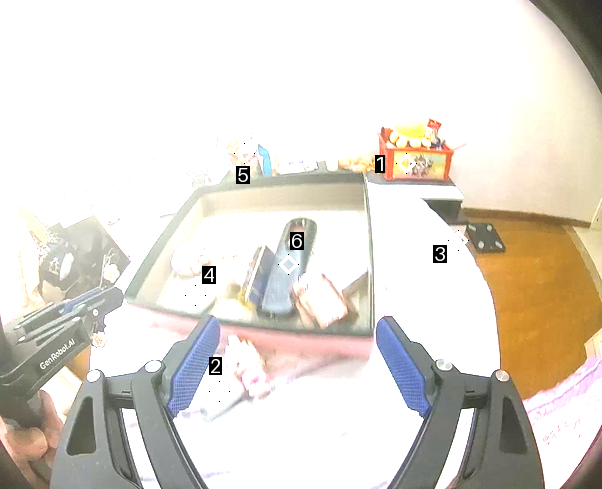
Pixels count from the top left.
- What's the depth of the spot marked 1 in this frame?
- It's roughly 34.2 in from the lens.
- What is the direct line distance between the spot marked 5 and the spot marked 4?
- Looks like 38.6 in.
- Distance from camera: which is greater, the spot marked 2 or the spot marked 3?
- The spot marked 3 is deeper.
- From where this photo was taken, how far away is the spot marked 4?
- I'd say 9.8 in.
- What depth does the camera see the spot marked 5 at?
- It's roughly 41.1 in from the lens.
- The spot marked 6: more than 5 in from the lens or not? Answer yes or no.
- yes
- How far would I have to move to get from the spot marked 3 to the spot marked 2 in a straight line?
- 13.0 in or so.
